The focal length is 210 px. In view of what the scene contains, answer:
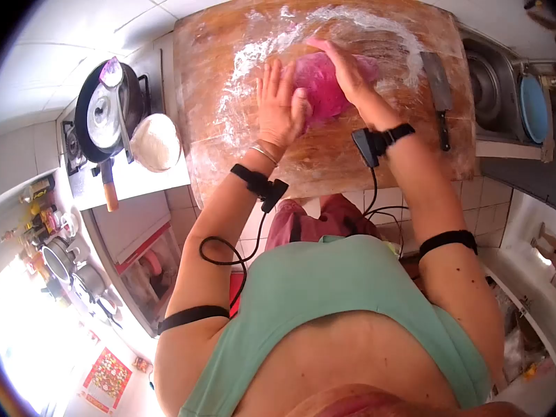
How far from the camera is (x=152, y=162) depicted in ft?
1.702

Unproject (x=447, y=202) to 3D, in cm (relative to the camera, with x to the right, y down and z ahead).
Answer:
(27.7, -1.1, 27.0)

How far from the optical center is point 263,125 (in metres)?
0.400

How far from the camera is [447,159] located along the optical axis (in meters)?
0.462

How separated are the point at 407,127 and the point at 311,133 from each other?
0.768 ft

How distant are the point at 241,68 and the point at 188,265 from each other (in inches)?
17.72

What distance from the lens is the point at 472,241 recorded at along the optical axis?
0.684 feet

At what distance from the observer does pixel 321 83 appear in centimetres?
36.9

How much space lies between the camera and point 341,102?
0.422 meters

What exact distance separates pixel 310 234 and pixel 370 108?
0.307 metres

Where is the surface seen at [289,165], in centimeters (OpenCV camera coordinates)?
(2.7, -10.3, 51.2)

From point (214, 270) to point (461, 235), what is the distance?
377 mm

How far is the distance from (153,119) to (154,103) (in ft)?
0.355

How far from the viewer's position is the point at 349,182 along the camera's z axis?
513mm

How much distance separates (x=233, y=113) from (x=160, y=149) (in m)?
0.226

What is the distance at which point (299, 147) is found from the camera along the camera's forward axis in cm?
49.1

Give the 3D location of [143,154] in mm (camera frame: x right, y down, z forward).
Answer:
(-387, -152, 508)

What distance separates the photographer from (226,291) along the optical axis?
1.018ft
